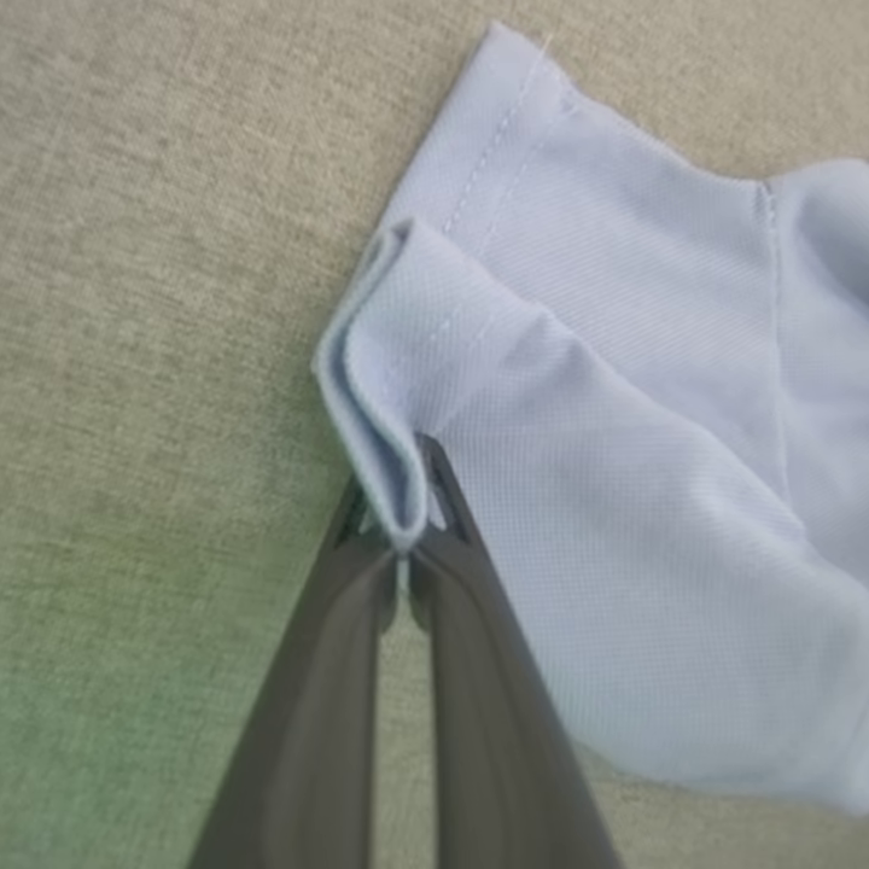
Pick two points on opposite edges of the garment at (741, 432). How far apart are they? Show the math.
Physical size: about 12.5 cm
Edges: (720, 790), (757, 182)
Size in pixels = sqrt((757 - 720)^2 + (790 - 182)^2) = 609 px
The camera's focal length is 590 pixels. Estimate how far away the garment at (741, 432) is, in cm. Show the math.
Distance from the camera = focal length * physical size / size in pixels = 590 * 12.5 / 609 = 12.1 cm
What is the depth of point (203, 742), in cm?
9.6
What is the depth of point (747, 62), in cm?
13.6
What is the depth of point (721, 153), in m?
0.131
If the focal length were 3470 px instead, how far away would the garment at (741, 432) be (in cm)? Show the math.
Distance from the camera = focal length * physical size / size in pixels = 3470 * 12.5 / 609 = 71.2 cm
